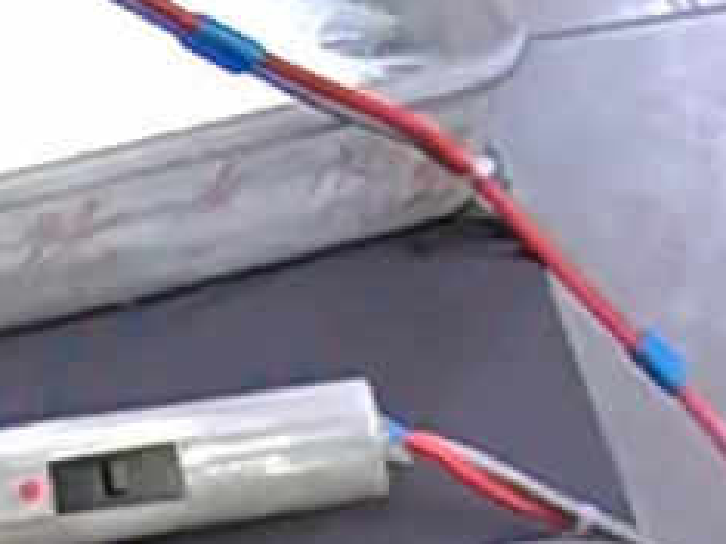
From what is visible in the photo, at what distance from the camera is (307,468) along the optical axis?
0.475 meters

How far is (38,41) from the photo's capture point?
1.939 feet

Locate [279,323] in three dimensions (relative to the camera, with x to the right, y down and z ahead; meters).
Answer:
(-0.024, 0.015, 0.551)

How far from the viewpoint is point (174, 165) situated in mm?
501

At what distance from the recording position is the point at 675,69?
1787mm

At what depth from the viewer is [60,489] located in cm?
46.6

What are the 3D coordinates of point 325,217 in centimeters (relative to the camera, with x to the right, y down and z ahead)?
(-1.1, -1.5, 54.4)

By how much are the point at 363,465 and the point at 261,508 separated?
0.028 meters

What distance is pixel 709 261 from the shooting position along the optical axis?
5.361 feet

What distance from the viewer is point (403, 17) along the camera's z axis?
0.624 m

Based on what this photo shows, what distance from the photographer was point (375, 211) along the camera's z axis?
21.82 inches

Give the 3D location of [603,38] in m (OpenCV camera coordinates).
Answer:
(0.222, -0.217, 1.817)

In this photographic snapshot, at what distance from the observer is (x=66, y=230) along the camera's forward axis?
509mm

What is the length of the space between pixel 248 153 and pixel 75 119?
10.6 cm
